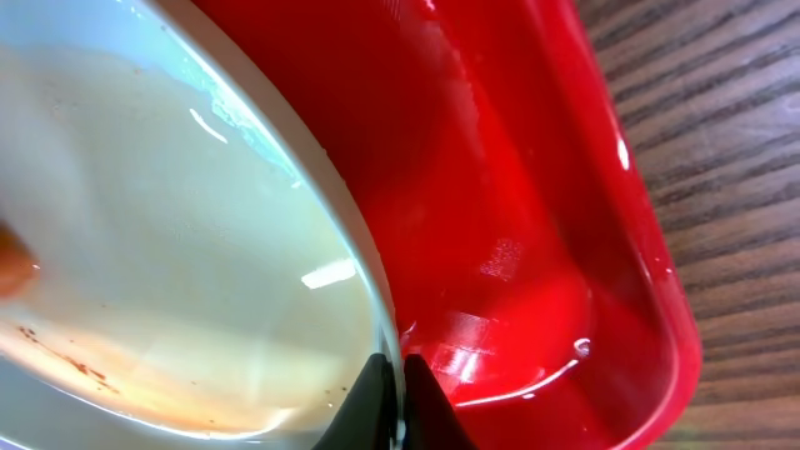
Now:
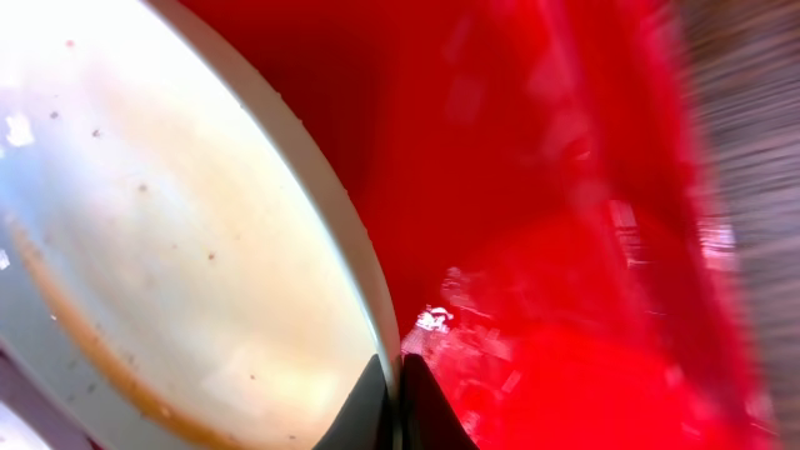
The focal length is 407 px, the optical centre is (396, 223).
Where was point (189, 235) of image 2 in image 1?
out of view
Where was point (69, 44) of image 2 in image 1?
out of view
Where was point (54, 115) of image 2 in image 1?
out of view
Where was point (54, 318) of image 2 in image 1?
out of view
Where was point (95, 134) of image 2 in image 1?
out of view
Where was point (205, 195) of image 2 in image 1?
out of view
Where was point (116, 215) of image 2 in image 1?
out of view
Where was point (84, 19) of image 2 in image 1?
out of view
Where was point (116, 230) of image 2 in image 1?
out of view
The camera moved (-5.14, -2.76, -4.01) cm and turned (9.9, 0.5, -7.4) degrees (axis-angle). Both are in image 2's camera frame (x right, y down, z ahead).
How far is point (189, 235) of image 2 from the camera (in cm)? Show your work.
Match in image 1: out of view, so can't triangulate
Estimated depth ~ 12.3 cm
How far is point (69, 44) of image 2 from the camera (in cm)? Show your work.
Match in image 1: out of view, so can't triangulate
Estimated depth ~ 10.6 cm
